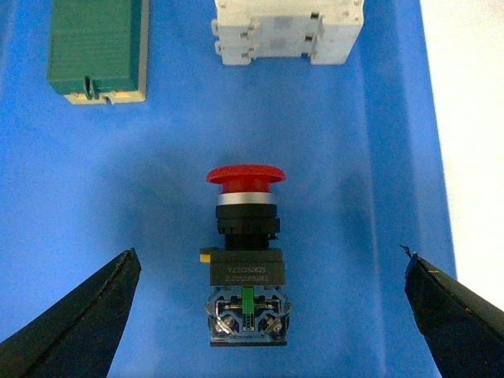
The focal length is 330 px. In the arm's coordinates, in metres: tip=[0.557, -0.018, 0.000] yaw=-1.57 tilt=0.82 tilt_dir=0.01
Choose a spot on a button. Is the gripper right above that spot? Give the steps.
Button: at (245, 265)
Going straight down, the gripper lands at: (258, 262)
Offset right in the picture ≈ -0.006 m
Offset up in the picture ≈ -0.002 m
Picture right, in the arm's axes = (cos(yaw), sin(yaw)) = (cos(-1.57), sin(-1.57)) = (0.001, -1.000)
Picture up, in the arm's axes = (-sin(yaw), cos(yaw)) = (1.000, 0.001)
Move = offset right × picture right + offset up × picture up = -0.006 × (0.001, -1.000) + (-0.002) × (1.000, 0.001) = (-0.002, 0.006) m
New position = tip + move = (0.557, -0.018) + (-0.002, 0.006) = (0.555, -0.012) m
Distance to move = √((-0.002)² + 0.006²) = 0.006 m
Lined up (within 0.02 m)? 0.006 < 0.02, so yes
